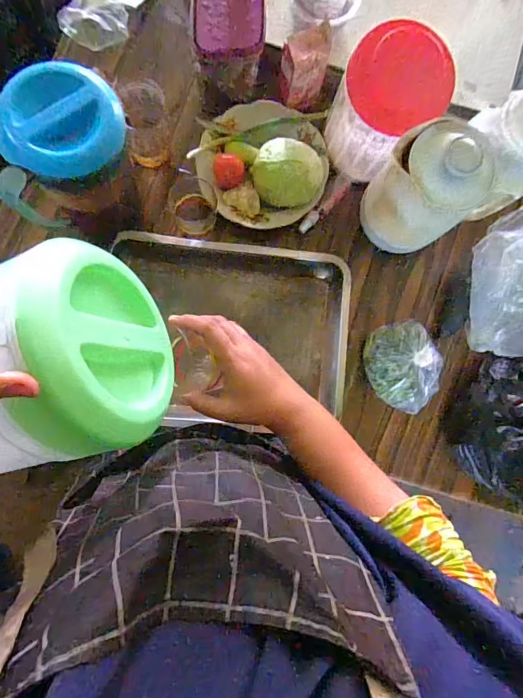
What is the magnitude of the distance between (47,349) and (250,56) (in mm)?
525

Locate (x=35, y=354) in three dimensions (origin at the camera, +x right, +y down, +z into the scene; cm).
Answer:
(-12.8, 0.3, 23.1)

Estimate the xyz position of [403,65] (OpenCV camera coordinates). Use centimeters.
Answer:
(18.7, -37.3, 53.7)

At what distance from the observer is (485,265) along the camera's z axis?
566mm

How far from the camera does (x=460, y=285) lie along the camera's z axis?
0.69 m

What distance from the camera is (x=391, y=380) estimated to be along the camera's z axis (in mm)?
641

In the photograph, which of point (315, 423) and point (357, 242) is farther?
point (357, 242)

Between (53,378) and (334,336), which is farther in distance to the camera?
(334,336)

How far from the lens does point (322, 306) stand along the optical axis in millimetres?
675

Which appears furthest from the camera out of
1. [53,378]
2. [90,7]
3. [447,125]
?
[90,7]

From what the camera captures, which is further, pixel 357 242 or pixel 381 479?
pixel 357 242

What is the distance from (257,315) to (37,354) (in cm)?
48.2

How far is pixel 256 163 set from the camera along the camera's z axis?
0.63 m

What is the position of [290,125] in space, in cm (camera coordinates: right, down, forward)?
(4.8, -36.5, 66.7)

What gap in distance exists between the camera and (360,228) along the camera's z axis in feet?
2.25

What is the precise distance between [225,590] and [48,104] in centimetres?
48.2

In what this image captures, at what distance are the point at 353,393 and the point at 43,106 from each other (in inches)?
22.37

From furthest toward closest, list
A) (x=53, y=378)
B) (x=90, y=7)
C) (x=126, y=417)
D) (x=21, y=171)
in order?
(x=90, y=7) > (x=21, y=171) > (x=126, y=417) > (x=53, y=378)

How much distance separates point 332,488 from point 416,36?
55.8 centimetres

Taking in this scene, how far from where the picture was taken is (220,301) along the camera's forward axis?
0.69 metres

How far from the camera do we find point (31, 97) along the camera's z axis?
0.42m

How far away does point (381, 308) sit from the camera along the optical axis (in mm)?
698

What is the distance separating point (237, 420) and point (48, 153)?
343 millimetres
